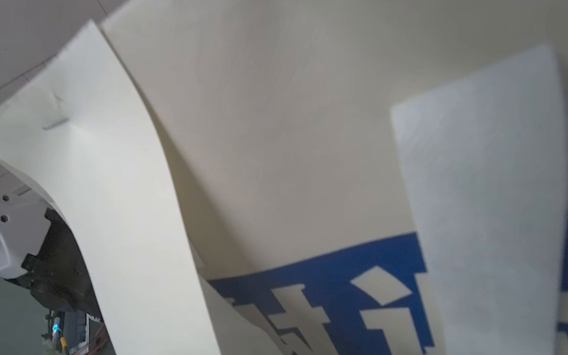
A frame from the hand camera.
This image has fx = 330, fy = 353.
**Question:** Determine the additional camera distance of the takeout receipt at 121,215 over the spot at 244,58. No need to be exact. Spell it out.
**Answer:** twenty-three millimetres

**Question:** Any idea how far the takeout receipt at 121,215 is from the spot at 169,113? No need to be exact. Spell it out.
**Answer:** thirty-six millimetres

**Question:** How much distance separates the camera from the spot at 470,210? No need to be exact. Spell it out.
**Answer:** seventy-five millimetres

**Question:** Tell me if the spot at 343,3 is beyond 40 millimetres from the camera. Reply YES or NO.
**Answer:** YES

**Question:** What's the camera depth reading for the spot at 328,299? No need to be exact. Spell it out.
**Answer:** ninety-eight millimetres

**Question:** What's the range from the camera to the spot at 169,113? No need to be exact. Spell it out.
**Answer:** seventy-seven millimetres

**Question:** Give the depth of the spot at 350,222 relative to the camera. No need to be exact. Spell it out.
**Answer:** eighty-four millimetres

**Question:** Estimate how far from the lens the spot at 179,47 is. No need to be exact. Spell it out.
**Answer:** seventy-one millimetres

